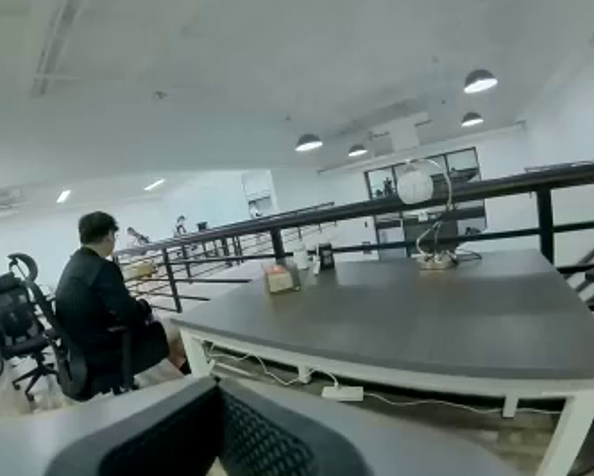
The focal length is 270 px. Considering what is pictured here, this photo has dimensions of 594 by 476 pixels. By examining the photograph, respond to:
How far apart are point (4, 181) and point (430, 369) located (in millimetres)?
4370

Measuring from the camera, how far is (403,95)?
5375 mm

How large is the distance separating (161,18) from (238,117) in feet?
7.91

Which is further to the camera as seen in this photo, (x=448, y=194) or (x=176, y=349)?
(x=176, y=349)

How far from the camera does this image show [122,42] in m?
2.36

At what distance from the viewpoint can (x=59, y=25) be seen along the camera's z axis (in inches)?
62.86

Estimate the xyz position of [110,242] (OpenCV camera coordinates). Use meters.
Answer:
(-1.049, 0.019, 1.299)

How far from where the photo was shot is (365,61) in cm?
410.8

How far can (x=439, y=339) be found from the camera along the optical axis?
54.5cm

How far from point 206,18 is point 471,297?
3609 millimetres

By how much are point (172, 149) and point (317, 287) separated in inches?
153.08

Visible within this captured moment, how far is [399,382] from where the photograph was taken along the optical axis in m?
0.50

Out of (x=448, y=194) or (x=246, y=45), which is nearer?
(x=448, y=194)

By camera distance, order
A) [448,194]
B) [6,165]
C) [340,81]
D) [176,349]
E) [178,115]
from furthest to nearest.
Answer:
1. [340,81]
2. [178,115]
3. [6,165]
4. [176,349]
5. [448,194]

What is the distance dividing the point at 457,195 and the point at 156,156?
406.6 centimetres

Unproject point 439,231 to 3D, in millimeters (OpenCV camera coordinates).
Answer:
(567, -27, 1078)

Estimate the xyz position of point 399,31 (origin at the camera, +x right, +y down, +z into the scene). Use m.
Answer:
(1.601, -2.885, 3.420)

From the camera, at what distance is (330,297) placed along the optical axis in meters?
0.92

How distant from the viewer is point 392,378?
50.4 centimetres

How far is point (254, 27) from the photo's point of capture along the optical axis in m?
2.96

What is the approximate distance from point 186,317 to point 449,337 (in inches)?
32.08

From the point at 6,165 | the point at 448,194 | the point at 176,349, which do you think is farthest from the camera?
the point at 6,165

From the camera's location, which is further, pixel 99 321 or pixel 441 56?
pixel 441 56
